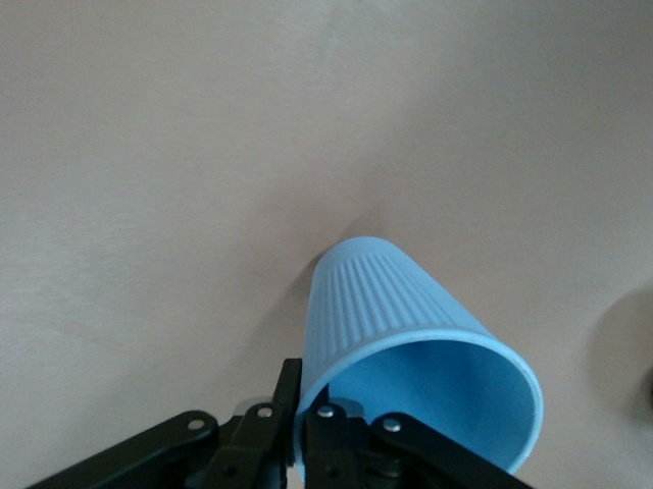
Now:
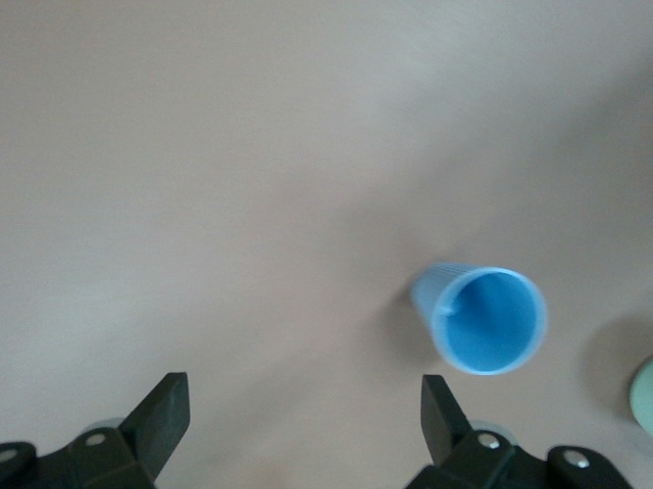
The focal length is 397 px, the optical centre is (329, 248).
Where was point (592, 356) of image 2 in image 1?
[602, 348]
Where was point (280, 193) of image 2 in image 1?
[54, 126]
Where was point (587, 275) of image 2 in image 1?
[599, 230]
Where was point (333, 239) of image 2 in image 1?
[170, 205]
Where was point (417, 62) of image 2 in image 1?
out of view
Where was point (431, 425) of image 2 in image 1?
on the gripper
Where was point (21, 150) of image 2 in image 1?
out of view
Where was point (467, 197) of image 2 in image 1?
[403, 112]
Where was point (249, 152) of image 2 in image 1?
out of view
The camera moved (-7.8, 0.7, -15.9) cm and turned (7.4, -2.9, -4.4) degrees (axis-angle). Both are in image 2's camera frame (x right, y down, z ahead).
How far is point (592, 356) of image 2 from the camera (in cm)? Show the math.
In image 1: (602, 348)
Lens distortion: small
Without the rotation = (602, 348) rotated by (-7.4, 2.9, 4.4) degrees = (635, 433)
Disparity in y = 433 - 356 = 77 px
Pixels from centre = 433 - 248 = 185 px
Depth = (focal length × move down - pixels from centre × move ahead) / disparity = (397 × 0.7 - 185 × (-15.9)) / 77 = (277.9 - (-2941.5)) / 77 = 3219.4 / 77 = 41.8 cm
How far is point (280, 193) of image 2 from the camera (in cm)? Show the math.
In image 1: (54, 126)
Lens distortion: small
Without the rotation = (54, 126) rotated by (-7.4, 2.9, 4.4) degrees = (99, 165)
Disparity in x = 99 - 280 = -181 px
Pixels from centre = 99 - 329 = -230 px
Depth = (focal length × move right - pixels from centre × move ahead) / disparity = (397 × (-7.8) - (-230) × (-15.9)) / (-181) = (-3096.6 - 3657) / (-181) = -6753.6 / (-181) = 37.3 cm
